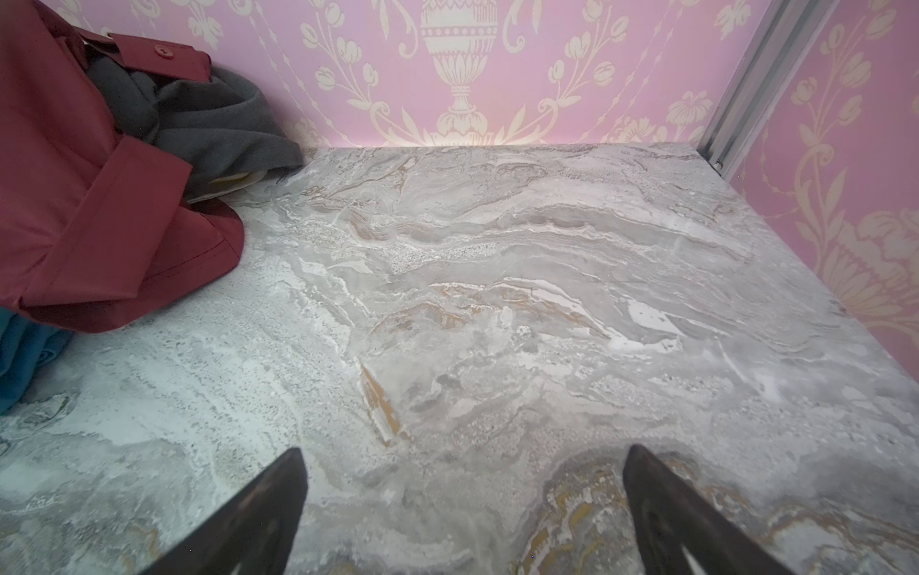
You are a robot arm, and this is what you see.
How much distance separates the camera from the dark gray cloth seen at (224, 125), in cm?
Approximately 30.5 centimeters
